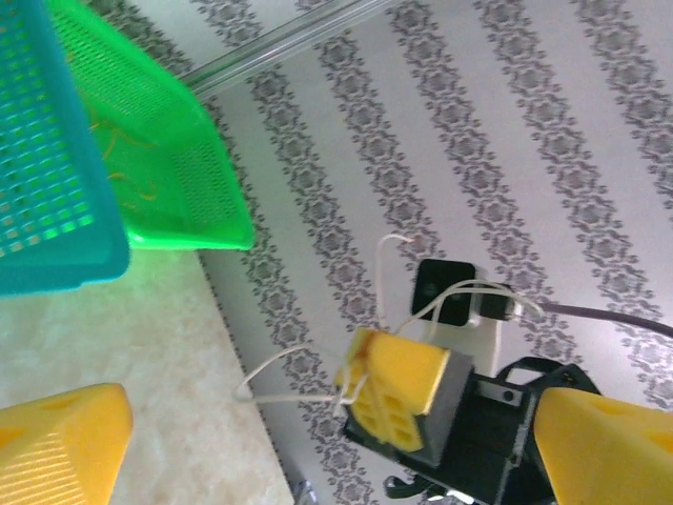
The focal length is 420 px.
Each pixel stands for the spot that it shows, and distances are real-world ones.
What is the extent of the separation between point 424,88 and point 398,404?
2.062 feet

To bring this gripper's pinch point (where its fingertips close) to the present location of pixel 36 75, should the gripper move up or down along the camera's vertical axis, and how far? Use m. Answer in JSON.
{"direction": "up", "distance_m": 0.176}

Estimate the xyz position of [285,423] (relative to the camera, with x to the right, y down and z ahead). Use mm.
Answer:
(-78, 296, 730)

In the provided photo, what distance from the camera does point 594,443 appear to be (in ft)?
0.244

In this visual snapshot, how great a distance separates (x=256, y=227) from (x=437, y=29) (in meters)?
0.458

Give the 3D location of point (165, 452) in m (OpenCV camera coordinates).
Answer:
(-0.169, 0.203, 0.423)

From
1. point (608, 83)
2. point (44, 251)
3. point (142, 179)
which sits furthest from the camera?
point (608, 83)

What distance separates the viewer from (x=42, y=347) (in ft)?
1.105

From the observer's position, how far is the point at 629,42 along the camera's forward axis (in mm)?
640

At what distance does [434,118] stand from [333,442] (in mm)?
580

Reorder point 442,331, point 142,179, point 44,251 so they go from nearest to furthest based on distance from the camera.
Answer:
point 442,331 < point 44,251 < point 142,179

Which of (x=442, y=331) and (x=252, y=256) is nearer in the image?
(x=442, y=331)

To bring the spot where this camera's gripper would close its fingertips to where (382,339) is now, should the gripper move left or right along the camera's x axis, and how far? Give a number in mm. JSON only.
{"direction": "right", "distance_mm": 23}

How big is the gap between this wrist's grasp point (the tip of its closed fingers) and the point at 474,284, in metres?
0.187

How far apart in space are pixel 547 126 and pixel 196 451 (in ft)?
2.269

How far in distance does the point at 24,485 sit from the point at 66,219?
295 millimetres

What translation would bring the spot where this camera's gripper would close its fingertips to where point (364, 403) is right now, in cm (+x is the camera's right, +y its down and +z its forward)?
(1.6, 3.9, 11.0)

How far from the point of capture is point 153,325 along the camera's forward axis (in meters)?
0.487

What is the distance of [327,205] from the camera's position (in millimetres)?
722

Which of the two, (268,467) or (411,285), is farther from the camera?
(411,285)

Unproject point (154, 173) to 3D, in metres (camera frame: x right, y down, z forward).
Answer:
(-0.266, -0.126, 0.624)

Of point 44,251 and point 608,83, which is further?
point 608,83

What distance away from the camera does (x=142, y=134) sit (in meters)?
0.631

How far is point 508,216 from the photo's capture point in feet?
2.210

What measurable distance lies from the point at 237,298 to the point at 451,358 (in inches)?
23.41

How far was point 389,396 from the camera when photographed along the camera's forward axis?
18.8cm

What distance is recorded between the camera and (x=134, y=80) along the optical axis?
0.536 m
